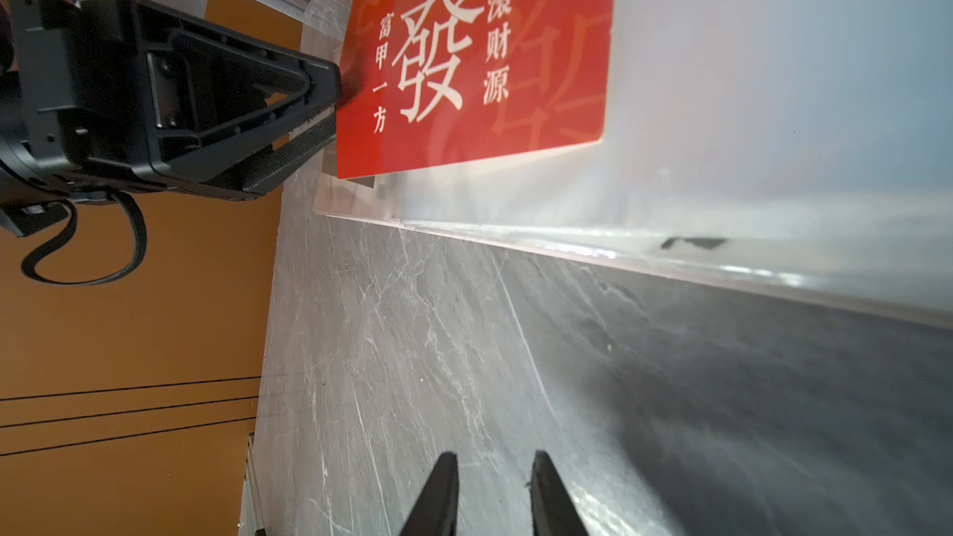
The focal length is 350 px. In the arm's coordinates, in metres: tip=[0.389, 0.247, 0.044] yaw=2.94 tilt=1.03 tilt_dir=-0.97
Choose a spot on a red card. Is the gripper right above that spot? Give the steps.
Red card: at (477, 46)
Where the gripper would land: (568, 448)
Offset right in the picture ≈ -0.012 m
Offset up in the picture ≈ 0.128 m
Picture right, in the arm's axes = (cos(yaw), sin(yaw)) = (cos(2.94), sin(2.94)) = (-0.980, 0.200)
Picture up, in the arm's axes = (-sin(yaw), cos(yaw)) = (-0.200, -0.980)
Move = offset right × picture right + offset up × picture up = -0.012 × (-0.980, 0.200) + 0.128 × (-0.200, -0.980) = (-0.014, -0.128) m
Goal = tip + move = (0.389, 0.247) + (-0.014, -0.128) = (0.375, 0.119) m
Distance to move = √((-0.014)² + (-0.128)²) = 0.129 m
Lined up (within 0.02 m)? 0.129 ≥ 0.02, so no
